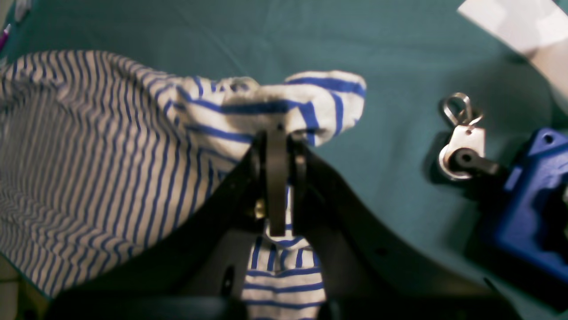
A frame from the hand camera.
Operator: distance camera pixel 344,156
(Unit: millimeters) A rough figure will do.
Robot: Roughly 243 mm.
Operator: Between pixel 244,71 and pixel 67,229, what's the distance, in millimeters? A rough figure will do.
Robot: Roughly 312 mm.
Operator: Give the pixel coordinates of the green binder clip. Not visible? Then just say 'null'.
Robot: null
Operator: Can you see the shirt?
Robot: Yep.
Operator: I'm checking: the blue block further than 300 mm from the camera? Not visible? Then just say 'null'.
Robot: Nope.
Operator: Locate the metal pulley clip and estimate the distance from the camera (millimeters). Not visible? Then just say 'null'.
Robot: 461,142, 202 mm
